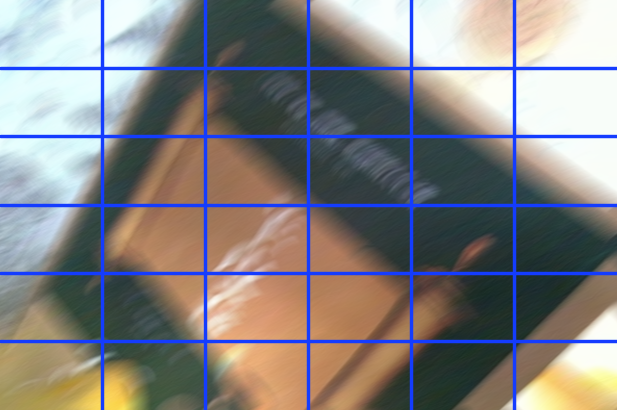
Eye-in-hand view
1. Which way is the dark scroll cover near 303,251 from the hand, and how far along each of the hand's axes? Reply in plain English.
The dark scroll cover near 303,251 is 0.3 inches left, 0.7 inches up and 1.2 inches forward.
